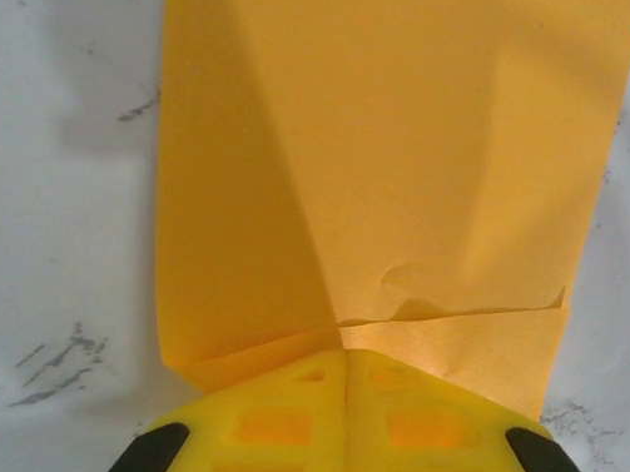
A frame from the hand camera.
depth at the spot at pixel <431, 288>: 97 mm
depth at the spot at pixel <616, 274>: 133 mm
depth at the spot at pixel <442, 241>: 95 mm
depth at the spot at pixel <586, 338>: 135 mm
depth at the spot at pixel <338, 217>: 82 mm
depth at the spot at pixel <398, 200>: 87 mm
